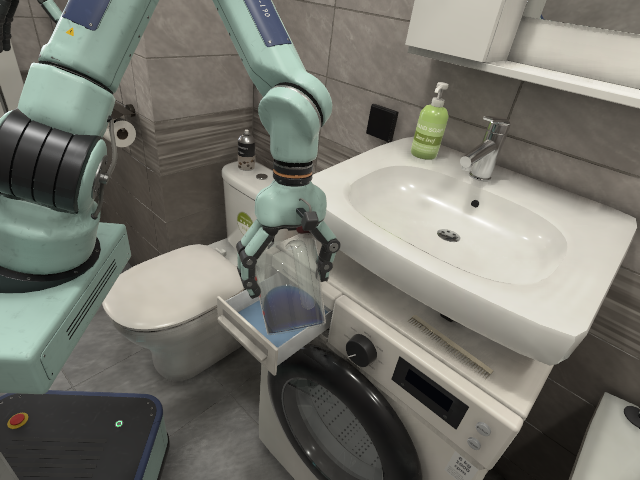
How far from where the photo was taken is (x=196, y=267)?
1.466 metres

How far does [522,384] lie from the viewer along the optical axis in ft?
2.187

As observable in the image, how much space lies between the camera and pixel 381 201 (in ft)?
3.003

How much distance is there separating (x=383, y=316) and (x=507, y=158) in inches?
21.55

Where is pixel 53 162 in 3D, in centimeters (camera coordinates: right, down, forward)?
(-34.1, -9.9, 49.8)

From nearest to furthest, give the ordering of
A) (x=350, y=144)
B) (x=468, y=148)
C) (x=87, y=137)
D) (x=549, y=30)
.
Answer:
(x=87, y=137) < (x=549, y=30) < (x=468, y=148) < (x=350, y=144)

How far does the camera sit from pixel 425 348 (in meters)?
0.712

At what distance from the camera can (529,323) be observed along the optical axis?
1.845 feet

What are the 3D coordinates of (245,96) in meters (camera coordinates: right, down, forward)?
(-0.295, -0.568, 1.539)

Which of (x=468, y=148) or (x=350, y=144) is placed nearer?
(x=468, y=148)

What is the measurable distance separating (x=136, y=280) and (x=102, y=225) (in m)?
0.702

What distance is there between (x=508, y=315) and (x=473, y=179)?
42.7 cm

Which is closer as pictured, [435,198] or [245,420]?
[435,198]

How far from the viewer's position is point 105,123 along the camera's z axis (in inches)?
21.98

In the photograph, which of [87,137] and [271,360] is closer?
[87,137]

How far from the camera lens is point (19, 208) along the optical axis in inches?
20.62

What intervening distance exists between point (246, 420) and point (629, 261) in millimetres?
1271

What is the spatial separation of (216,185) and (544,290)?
4.363 ft

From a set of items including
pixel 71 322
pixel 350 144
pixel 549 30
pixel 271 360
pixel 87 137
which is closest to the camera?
pixel 87 137

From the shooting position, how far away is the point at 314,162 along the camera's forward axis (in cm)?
146.0

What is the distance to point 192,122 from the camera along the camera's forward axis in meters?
1.420

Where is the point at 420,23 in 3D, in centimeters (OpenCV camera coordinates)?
(22.4, -48.3, 86.7)

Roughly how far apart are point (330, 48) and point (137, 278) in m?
1.021
